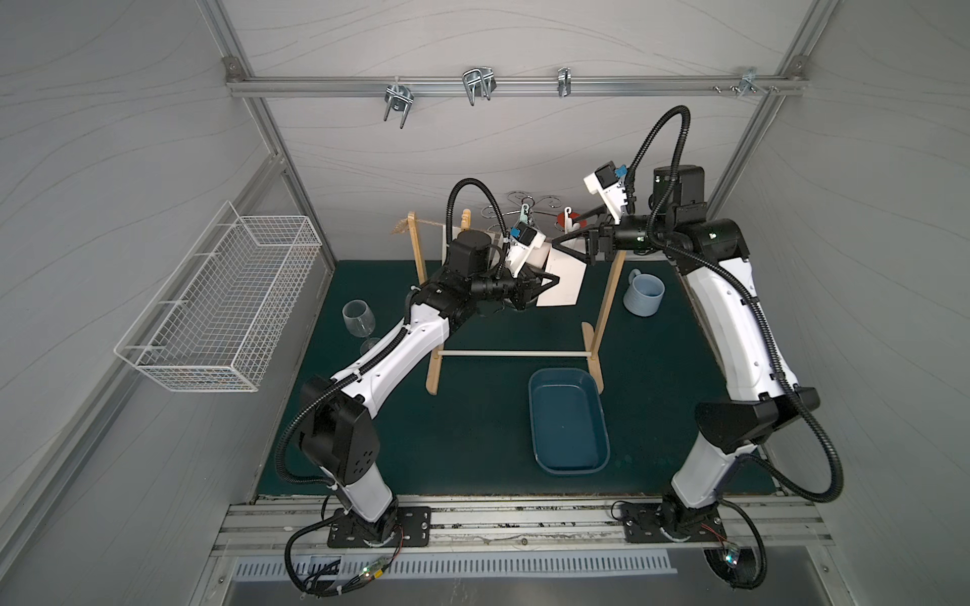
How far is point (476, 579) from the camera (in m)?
0.697
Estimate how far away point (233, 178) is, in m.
0.799
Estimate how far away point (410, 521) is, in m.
0.748
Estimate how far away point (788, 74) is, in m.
0.802
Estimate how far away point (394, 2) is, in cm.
72.6
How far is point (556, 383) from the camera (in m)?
0.940
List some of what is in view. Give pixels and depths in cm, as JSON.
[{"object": "white wire basket", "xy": [226, 324], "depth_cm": 69.0}, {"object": "aluminium crossbar", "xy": [752, 84], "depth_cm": 78.3}]
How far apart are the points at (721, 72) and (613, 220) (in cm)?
55.4
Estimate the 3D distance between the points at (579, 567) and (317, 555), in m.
0.514
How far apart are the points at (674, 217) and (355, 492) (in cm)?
61.0
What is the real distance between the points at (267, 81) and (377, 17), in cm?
28.8
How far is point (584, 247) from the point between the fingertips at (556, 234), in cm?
8.7
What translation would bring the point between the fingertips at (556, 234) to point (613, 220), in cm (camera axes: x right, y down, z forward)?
7.7, -0.8, -7.8
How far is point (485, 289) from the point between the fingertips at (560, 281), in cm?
16.0
